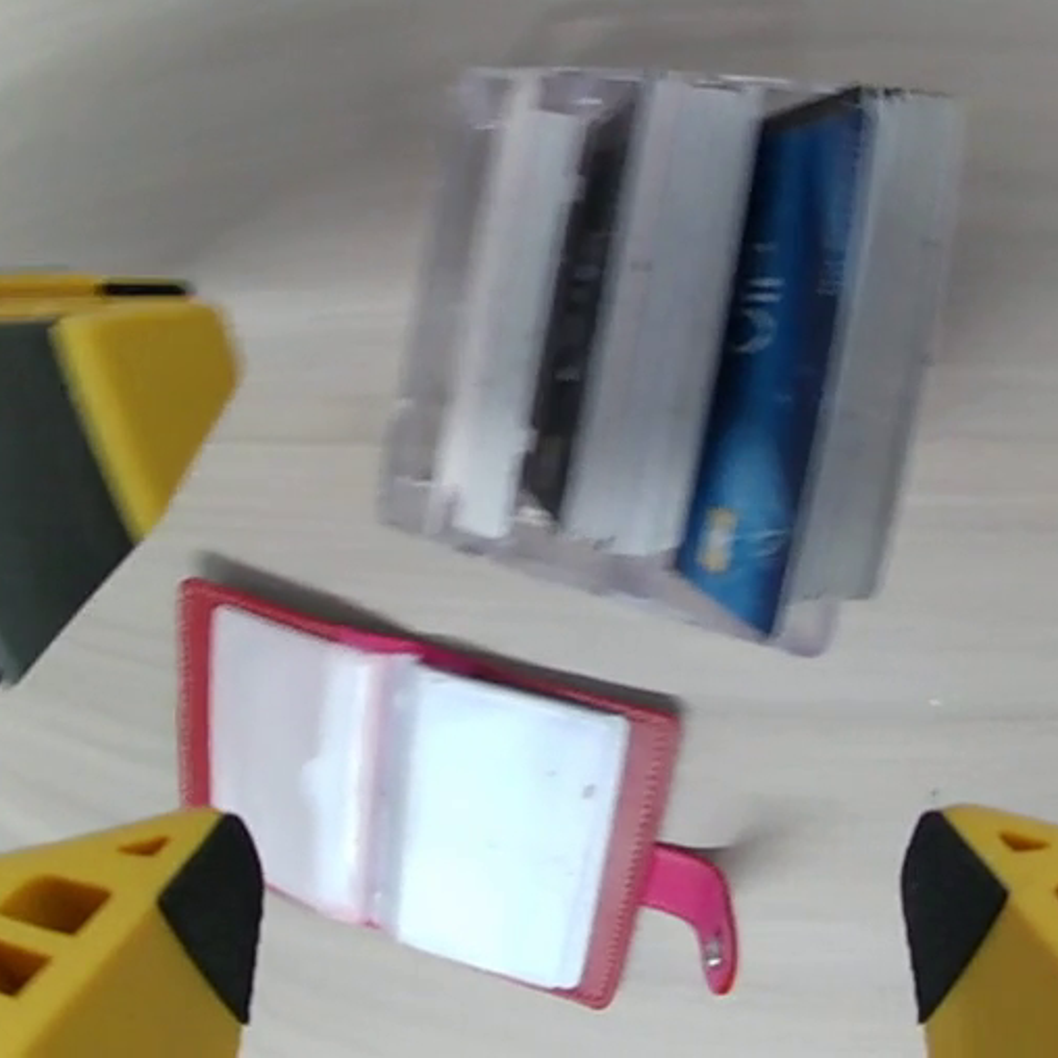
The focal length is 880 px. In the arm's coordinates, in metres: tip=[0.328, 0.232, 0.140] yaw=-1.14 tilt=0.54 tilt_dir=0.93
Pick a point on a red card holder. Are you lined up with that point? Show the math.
Red card holder: at (434, 790)
Where the gripper would land: (751, 629)
Offset right in the picture: about -0.085 m
Offset up in the picture: about -0.051 m
Picture right, in the arm's axes = (cos(yaw), sin(yaw)) = (cos(-1.14), sin(-1.14)) = (0.418, -0.909)
Picture up, in the arm's axes = (-sin(yaw), cos(yaw)) = (0.909, 0.418)
Move = offset right * picture right + offset up * picture up = -0.085 * (0.418, -0.909) + (-0.051) * (0.909, 0.418) = (-0.082, 0.056) m
Goal = tip + move = (0.328, 0.232) + (-0.082, 0.056) = (0.246, 0.288) m
Distance to move = sqrt((-0.082)^2 + 0.056^2) = 0.099 m
Lined up (within 0.02 m)? 0.099 >= 0.02, so no
